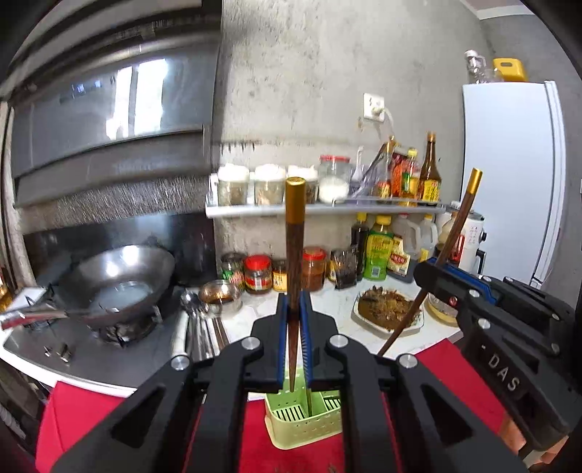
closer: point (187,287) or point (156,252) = Point (156,252).
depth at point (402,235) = 752 mm.
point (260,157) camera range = 614 mm.
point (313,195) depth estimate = 590 mm.
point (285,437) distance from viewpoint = 228 mm.
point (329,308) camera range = 634 mm.
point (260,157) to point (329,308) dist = 486 mm.
